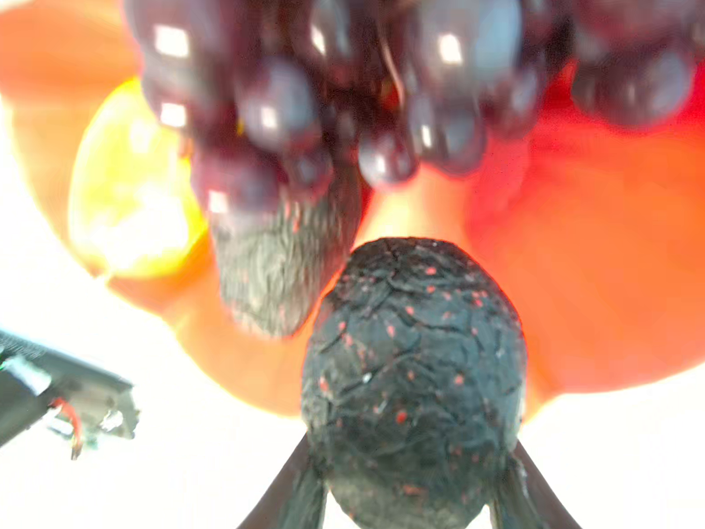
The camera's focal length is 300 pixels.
distance from camera to pixel x=300, y=12: 54 mm
the avocado at x=413, y=368 camera range: 63 mm
farther object (pixel x=492, y=356 | pixel x=41, y=131): Pixel x=41, y=131
pixel x=254, y=43 range from camera: 56 mm
distance camera to pixel x=131, y=396: 283 mm
nearer item, pixel x=495, y=507 vs pixel x=615, y=167: Pixel x=495, y=507
pixel x=492, y=356 to the avocado at x=413, y=368 dist: 19 mm
